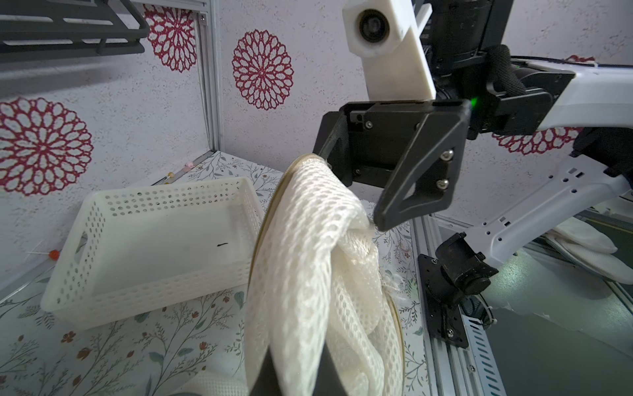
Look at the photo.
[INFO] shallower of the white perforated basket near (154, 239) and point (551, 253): The white perforated basket near (154, 239)
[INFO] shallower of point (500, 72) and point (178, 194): Point (500, 72)
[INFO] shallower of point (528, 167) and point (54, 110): Point (54, 110)
